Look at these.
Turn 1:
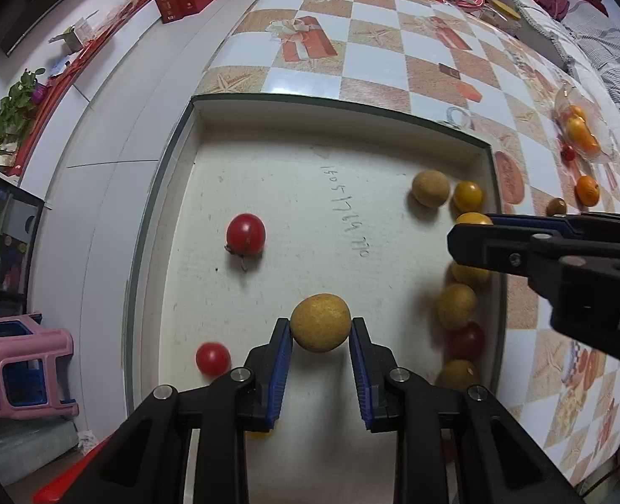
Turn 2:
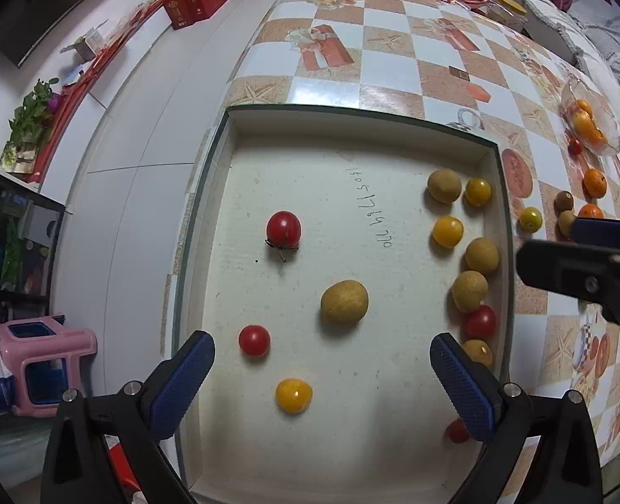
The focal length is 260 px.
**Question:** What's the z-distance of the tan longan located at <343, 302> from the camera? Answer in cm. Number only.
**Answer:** 13.9

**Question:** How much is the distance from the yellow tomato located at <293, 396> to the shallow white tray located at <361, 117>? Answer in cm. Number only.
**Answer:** 18.6

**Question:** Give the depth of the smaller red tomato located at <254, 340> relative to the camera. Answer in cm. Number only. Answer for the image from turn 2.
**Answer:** 14.4

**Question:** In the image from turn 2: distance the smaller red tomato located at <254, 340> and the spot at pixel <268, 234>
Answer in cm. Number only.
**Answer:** 6.4

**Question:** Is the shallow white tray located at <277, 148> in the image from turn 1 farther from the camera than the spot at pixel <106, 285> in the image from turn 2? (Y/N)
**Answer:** N

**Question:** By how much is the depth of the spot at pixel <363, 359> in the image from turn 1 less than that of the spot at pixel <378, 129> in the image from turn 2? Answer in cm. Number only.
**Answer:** 8.0

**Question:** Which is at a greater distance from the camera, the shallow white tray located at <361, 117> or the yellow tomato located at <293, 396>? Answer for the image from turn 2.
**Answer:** shallow white tray

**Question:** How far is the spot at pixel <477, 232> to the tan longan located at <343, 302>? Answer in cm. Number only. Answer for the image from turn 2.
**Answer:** 12.0

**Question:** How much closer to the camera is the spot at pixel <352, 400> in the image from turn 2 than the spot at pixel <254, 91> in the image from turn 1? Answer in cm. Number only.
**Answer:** 3.1

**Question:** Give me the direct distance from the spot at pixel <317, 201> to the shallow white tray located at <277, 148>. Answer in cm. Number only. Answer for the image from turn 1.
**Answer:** 4.7

